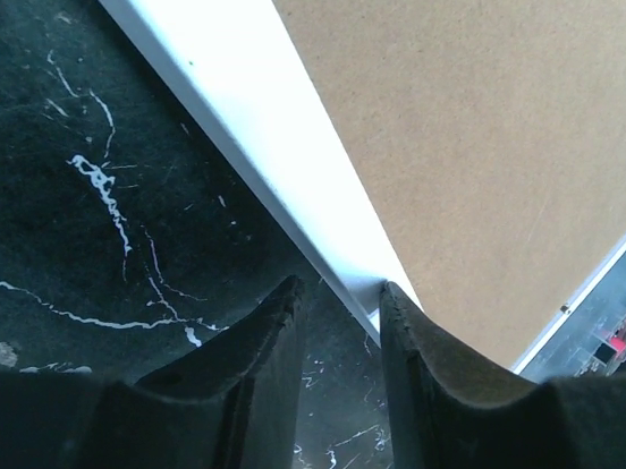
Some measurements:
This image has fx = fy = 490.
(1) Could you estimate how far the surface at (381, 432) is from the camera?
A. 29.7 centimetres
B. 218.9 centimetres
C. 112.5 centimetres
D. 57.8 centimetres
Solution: A.
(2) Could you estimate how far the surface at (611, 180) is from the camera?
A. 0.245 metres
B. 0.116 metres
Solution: A.
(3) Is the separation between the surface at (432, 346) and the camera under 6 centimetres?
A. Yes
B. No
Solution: B.
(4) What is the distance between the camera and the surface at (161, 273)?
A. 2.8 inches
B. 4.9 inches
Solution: B.
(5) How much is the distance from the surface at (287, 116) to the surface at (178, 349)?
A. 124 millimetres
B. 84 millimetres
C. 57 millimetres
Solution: B.
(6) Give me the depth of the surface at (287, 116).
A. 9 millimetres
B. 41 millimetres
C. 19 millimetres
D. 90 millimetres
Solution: D.
